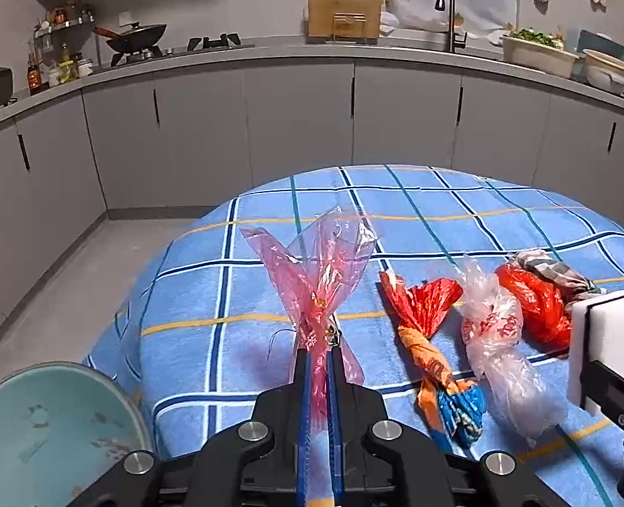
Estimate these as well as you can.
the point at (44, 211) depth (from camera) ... 122 centimetres
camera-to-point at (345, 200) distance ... 47 centimetres
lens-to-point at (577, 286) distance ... 26 centimetres
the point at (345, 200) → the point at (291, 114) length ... 104 centimetres
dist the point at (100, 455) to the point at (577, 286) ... 52 centimetres
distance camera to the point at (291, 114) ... 138 centimetres
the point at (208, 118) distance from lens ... 141 centimetres
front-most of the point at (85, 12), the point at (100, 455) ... The point at (100, 455)
